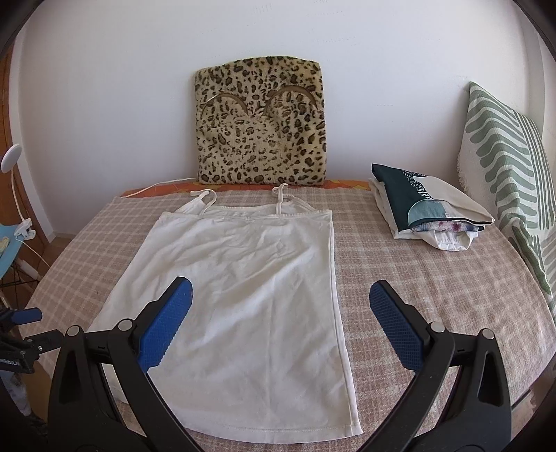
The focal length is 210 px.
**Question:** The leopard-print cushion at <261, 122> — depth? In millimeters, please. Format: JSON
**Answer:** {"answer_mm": 521}

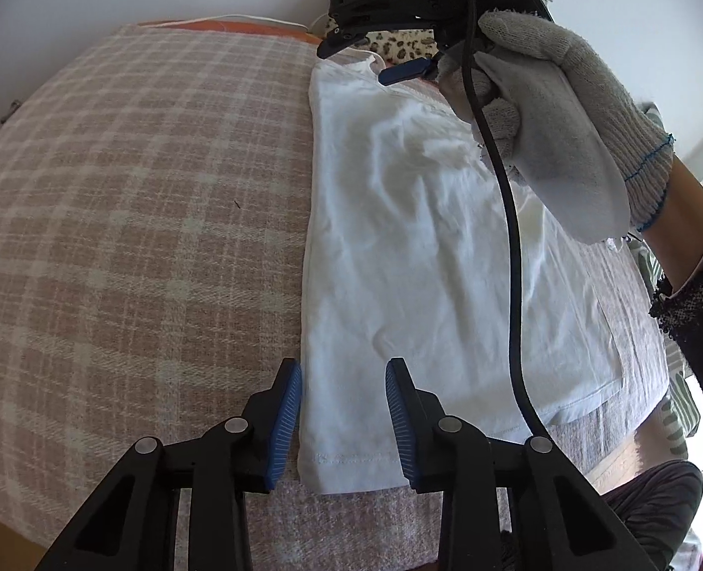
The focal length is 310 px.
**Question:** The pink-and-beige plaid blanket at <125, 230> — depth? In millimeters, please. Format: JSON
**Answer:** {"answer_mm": 135}

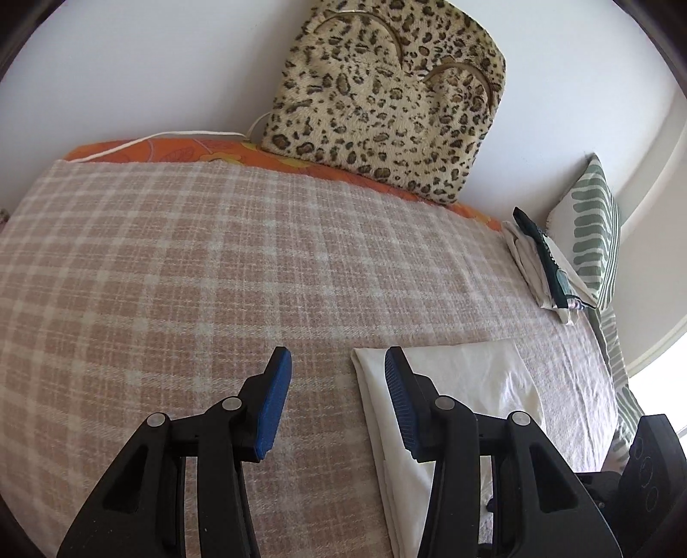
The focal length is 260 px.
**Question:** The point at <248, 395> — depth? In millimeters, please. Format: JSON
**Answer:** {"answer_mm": 80}

